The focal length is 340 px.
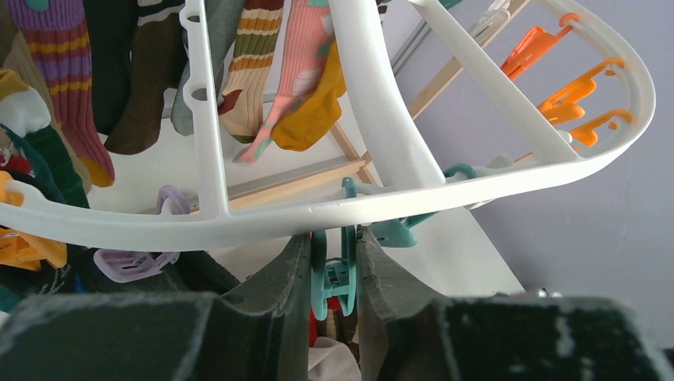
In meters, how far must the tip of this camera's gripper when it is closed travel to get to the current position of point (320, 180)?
0.564

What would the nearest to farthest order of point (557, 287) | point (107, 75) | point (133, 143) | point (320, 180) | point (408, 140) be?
point (408, 140), point (107, 75), point (133, 143), point (320, 180), point (557, 287)

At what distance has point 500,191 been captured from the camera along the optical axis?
149mm

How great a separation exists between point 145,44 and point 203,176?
333 millimetres

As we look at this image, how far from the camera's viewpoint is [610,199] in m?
0.707

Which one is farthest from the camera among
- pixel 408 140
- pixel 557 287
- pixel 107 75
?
pixel 557 287

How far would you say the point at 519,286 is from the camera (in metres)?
0.849

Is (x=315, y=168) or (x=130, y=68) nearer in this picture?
(x=130, y=68)

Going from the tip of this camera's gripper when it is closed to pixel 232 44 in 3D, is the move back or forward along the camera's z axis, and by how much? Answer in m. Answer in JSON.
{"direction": "forward", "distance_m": 0.248}

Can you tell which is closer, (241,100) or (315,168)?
(241,100)

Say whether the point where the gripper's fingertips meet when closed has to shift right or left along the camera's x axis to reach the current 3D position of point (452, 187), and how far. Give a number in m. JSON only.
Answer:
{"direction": "right", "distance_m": 0.049}

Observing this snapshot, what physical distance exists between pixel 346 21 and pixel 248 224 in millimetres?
126

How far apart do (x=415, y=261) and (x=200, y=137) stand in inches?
25.85

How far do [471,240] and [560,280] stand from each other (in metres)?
0.236

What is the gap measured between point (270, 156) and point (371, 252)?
0.610 m

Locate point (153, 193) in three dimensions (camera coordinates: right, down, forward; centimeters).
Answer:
(-30.2, 0.2, 55.5)

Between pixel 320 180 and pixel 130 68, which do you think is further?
pixel 320 180

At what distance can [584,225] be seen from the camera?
2.480 feet

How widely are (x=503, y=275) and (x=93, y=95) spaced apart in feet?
2.903

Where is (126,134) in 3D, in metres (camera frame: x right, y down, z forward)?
(-0.282, -0.076, 0.451)

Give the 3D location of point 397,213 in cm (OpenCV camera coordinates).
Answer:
(2.3, 0.8, 13.3)

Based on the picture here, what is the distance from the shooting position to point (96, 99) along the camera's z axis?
39.3 centimetres

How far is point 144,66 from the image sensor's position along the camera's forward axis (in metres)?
0.390

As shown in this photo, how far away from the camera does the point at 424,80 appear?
952mm

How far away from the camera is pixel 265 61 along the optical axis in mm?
444

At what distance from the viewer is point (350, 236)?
0.434ft

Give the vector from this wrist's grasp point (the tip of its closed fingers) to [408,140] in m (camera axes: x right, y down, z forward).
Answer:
(0.033, -0.041, 0.005)
